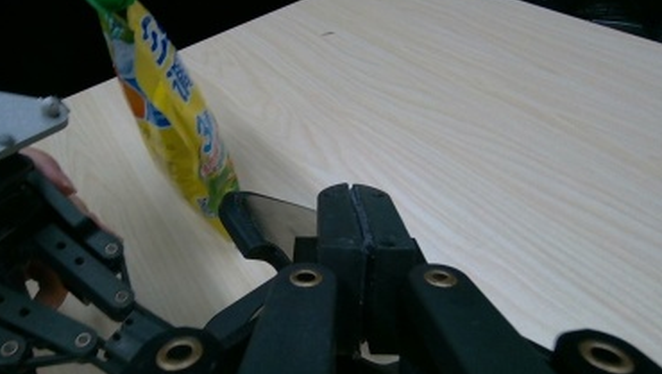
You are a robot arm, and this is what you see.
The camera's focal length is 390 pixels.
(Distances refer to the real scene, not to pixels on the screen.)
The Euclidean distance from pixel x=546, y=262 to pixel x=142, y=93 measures 0.260 metres.
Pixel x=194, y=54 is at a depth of 0.475 metres.
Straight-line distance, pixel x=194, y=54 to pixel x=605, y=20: 1.787 metres.
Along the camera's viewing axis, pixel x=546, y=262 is 0.252 metres out.
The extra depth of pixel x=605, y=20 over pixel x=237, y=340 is 1.549 metres.
